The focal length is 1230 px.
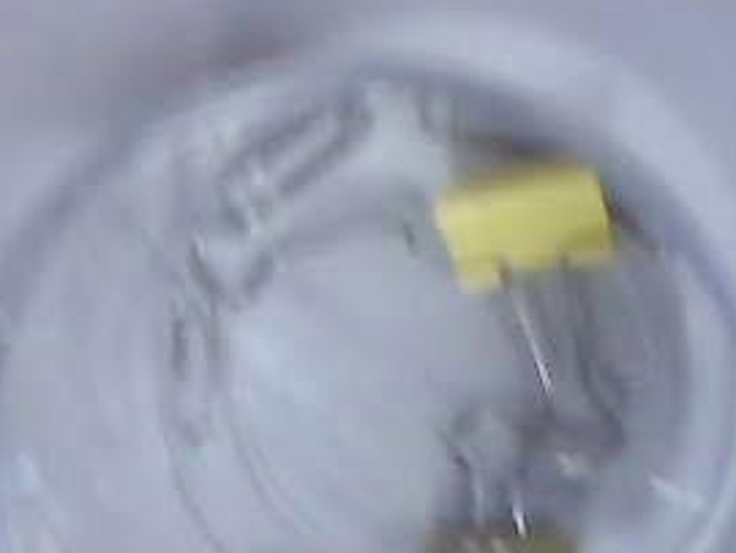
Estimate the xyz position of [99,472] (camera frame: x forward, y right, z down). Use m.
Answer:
(0.218, -0.045, 0.034)

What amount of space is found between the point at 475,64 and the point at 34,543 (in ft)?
0.367

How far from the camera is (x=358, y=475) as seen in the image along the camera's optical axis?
0.684ft

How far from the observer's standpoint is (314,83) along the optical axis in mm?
201

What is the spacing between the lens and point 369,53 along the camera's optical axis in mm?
198

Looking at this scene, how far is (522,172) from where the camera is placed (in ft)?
0.629

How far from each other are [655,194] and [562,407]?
0.038 m

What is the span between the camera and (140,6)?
205mm

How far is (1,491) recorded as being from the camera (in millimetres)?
222

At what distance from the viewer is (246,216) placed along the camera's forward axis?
0.677 feet

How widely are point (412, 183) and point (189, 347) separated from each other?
0.154ft

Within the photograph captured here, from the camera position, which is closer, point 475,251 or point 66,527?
point 475,251

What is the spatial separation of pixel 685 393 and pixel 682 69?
2.04 inches

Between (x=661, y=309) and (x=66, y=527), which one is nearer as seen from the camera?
(x=661, y=309)

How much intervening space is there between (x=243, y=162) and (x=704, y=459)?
0.292 feet

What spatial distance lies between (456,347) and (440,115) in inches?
1.48

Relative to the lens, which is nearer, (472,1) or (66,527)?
(472,1)

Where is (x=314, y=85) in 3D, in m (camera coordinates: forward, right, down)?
(0.201, -0.008, -0.030)

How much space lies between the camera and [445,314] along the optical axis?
20.2 cm

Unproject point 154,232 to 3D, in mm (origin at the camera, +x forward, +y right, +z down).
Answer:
(210, -35, -7)

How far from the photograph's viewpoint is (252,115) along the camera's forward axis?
8.03 inches
